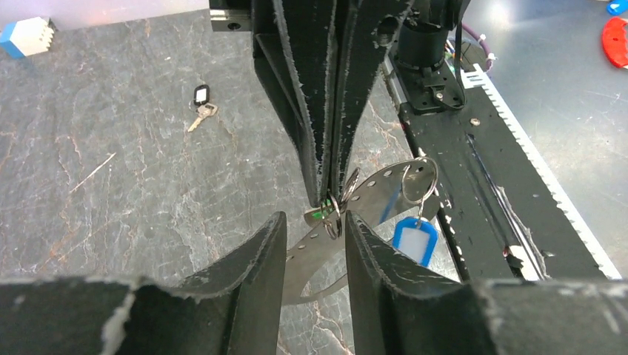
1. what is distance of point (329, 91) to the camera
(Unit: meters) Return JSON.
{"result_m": 0.113}
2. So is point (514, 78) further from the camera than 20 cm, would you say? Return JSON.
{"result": true}
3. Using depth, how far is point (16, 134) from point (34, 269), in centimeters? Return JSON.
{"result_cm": 23.7}
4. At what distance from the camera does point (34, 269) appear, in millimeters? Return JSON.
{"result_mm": 327}
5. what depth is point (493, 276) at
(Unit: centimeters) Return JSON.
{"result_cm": 28.8}
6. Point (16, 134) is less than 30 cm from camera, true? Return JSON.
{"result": false}
